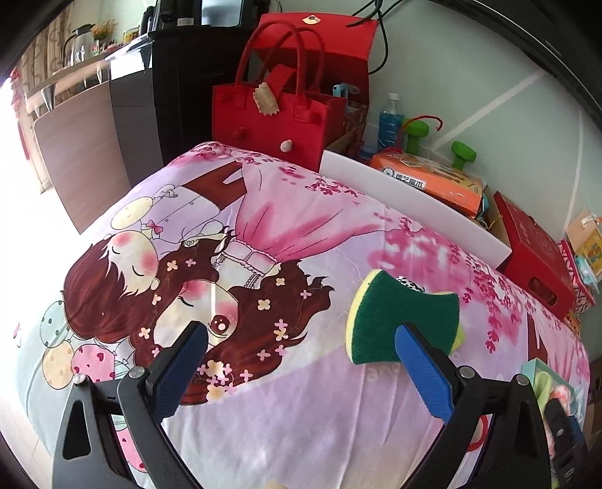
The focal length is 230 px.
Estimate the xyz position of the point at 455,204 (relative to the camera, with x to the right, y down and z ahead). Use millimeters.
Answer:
(277, -98, 336)

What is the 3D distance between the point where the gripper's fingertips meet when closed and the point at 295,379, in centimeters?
8.3

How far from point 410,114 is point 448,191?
0.316 meters

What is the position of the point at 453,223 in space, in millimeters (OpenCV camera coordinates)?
(271, -63, 339)

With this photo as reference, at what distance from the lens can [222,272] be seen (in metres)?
0.235

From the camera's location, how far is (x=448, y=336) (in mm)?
163

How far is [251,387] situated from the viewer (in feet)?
0.556

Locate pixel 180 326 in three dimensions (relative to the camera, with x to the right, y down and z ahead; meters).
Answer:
(-0.112, 0.063, 0.191)

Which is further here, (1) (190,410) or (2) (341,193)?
(2) (341,193)

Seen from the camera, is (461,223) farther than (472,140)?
No

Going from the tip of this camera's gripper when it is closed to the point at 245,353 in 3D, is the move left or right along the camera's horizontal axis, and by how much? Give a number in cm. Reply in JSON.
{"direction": "left", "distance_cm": 4.7}

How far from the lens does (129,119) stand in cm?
41.5

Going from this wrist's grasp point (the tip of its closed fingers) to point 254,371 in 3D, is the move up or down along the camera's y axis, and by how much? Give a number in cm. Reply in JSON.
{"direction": "down", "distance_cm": 6.1}

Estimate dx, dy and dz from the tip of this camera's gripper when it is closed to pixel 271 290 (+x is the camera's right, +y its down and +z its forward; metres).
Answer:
(-0.028, -0.003, 0.101)

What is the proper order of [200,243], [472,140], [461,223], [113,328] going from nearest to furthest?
[113,328], [200,243], [461,223], [472,140]

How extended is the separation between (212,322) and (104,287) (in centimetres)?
14.1

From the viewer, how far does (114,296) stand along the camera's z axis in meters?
0.190

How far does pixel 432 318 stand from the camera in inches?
6.46

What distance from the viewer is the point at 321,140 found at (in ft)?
1.224

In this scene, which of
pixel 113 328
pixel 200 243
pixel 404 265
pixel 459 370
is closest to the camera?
pixel 459 370

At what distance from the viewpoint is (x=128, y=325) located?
17.9 centimetres

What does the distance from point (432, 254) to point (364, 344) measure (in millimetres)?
218

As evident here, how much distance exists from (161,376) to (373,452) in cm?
18.6

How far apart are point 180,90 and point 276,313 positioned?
515 mm

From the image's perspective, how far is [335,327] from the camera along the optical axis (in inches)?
8.48

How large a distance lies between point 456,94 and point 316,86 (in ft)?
1.260

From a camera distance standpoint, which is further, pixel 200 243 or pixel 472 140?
pixel 472 140
